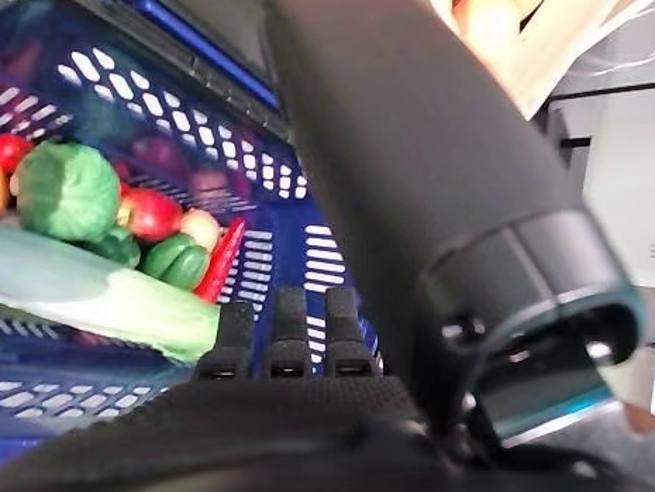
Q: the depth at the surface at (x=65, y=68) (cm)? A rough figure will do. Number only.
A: 33
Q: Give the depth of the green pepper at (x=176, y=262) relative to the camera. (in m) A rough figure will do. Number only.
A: 0.57
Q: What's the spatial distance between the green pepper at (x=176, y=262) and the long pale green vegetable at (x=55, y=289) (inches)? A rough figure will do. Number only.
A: 6
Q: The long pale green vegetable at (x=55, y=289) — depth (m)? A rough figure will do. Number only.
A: 0.43
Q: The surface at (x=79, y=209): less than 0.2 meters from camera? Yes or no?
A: no
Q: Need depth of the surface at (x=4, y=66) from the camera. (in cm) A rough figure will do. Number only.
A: 34
